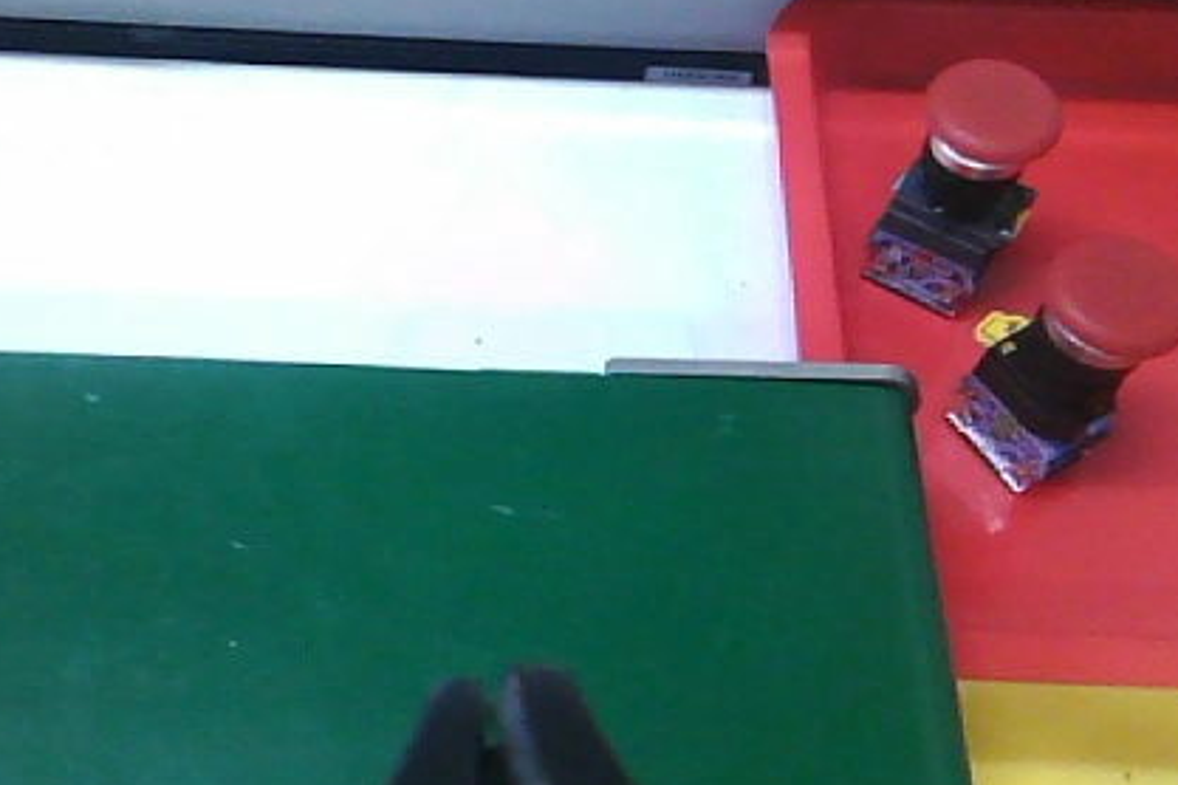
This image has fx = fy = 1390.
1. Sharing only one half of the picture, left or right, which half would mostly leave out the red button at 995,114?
left
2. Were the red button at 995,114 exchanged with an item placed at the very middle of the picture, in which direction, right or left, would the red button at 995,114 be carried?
left
